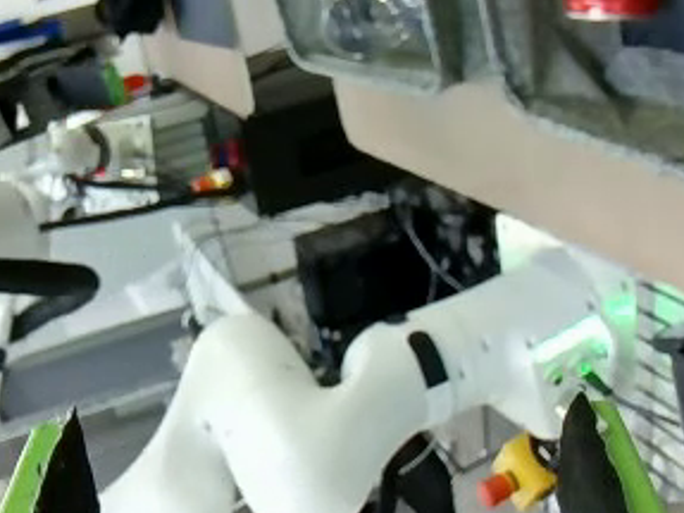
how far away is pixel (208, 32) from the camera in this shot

Relative to the camera, pixel (208, 32) sits at a depth of 190.9 cm.

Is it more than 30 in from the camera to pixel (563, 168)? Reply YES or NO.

NO

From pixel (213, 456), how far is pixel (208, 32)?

The distance of pixel (213, 456) from pixel (208, 32) is about 133.4 cm.

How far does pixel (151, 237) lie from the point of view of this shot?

Pixel (151, 237) appears at a camera distance of 283.2 cm.

